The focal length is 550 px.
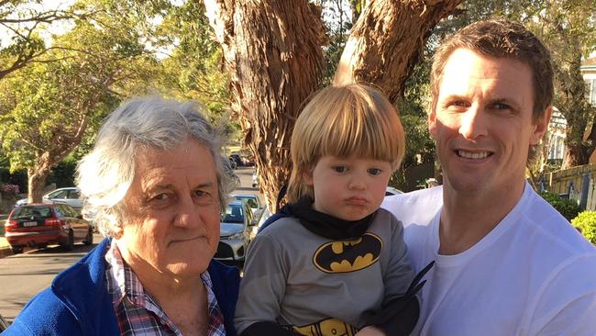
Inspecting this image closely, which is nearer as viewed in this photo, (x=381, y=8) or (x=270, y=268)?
(x=270, y=268)

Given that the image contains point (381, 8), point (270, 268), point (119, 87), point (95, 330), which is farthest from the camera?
point (119, 87)

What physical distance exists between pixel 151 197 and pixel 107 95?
21.9 meters

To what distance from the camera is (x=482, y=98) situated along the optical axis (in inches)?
83.1

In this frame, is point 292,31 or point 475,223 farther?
point 292,31

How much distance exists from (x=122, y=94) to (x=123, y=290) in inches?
878

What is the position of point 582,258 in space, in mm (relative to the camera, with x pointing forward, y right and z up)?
(1883, 968, -307)

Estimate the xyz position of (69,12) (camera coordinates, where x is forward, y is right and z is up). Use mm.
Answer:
(11562, -4775, 3244)

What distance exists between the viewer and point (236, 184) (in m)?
2.21

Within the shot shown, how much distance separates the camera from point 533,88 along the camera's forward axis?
2.15m

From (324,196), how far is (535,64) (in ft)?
3.16

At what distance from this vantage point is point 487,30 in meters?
2.17

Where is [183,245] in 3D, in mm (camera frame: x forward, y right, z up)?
(1854, -382, -259)

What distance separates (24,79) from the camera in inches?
777

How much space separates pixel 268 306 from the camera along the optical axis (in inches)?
82.7

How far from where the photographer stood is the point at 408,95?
851cm

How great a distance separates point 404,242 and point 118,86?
22076 mm

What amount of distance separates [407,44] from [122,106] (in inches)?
61.2

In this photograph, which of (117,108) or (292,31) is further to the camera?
(292,31)

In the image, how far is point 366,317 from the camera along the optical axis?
7.14ft

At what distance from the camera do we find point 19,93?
20422mm

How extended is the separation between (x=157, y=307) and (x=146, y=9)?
49.9ft

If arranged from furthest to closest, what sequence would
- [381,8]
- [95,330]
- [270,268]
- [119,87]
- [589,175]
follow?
[119,87], [589,175], [381,8], [270,268], [95,330]
